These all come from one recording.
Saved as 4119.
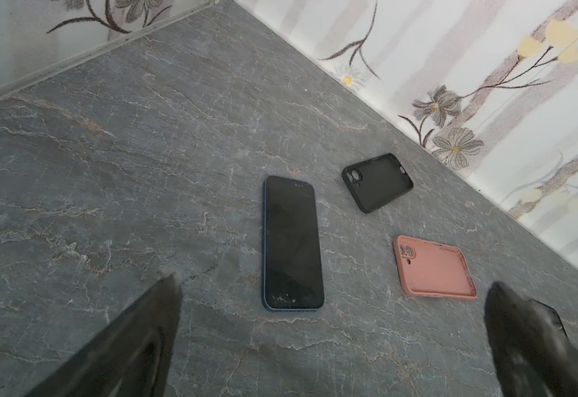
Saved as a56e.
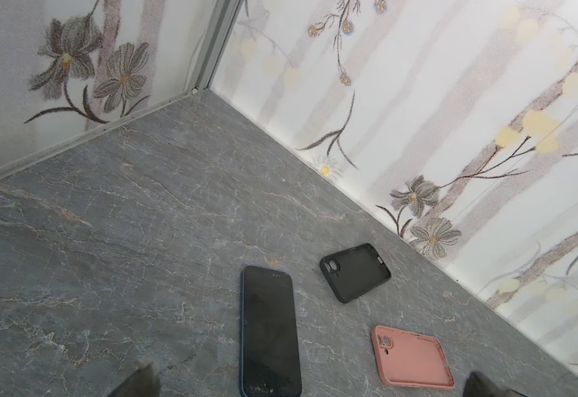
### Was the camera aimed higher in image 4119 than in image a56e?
no

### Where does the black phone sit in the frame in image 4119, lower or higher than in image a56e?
higher

